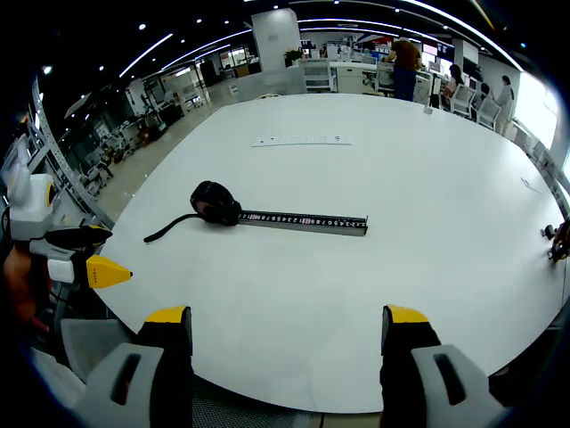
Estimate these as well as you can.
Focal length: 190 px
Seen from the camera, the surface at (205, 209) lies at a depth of 0.334 meters.
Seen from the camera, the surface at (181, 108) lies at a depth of 3.895 meters.
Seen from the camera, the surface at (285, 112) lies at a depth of 0.709 meters.
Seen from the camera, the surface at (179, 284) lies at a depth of 0.292 meters.
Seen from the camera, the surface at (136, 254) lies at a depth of 0.355 meters.
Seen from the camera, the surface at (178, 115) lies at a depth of 3.799 meters.
